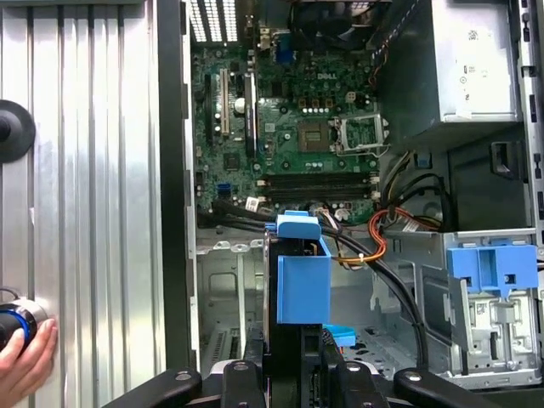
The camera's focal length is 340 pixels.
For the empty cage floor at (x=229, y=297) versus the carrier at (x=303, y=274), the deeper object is the empty cage floor.
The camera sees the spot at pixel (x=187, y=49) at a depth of 11.5 inches.
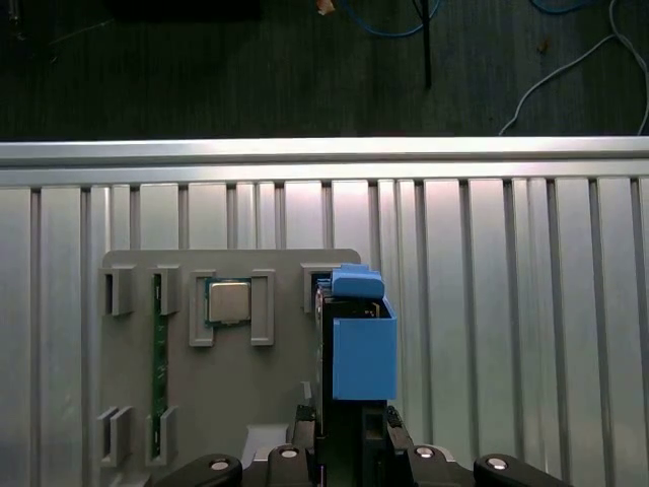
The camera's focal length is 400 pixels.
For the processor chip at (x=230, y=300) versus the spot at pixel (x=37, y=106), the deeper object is the spot at pixel (x=37, y=106).
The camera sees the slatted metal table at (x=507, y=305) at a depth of 13.4 inches.
